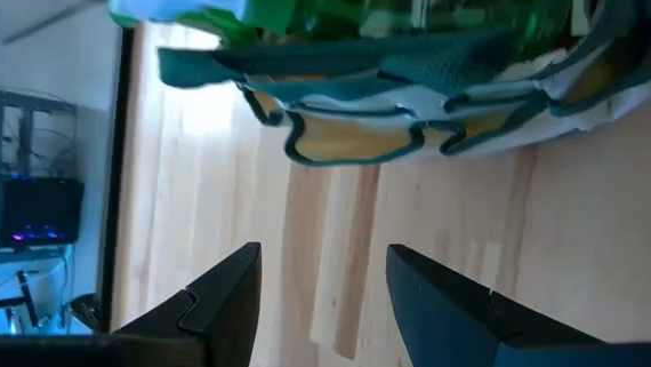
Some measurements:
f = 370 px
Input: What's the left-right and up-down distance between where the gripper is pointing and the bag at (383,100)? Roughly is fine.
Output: 27 millimeters to the right, then 43 millimeters up
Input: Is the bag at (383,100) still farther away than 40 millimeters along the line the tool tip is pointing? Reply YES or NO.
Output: YES
